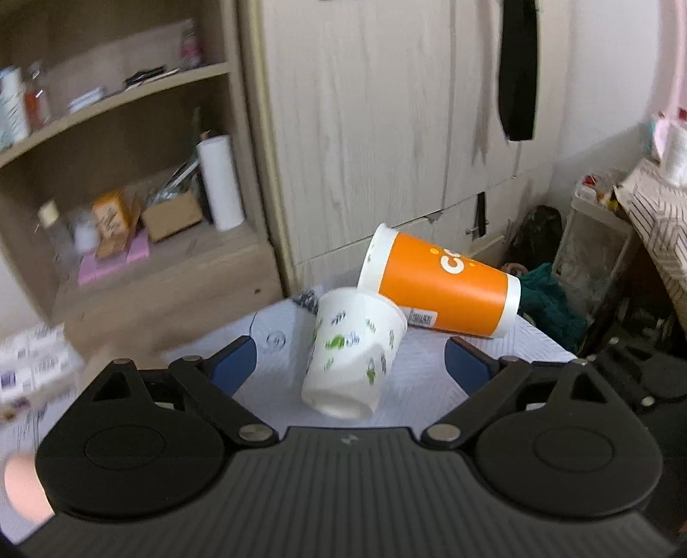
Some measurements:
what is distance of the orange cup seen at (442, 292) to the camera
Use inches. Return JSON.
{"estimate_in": 9.8}
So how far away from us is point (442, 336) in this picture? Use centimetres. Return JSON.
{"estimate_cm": 28.1}
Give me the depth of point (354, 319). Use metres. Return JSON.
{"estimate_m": 0.220}
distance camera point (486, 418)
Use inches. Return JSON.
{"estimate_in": 2.5}
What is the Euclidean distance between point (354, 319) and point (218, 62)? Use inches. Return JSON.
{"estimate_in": 19.8}
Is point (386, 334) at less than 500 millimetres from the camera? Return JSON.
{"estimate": true}
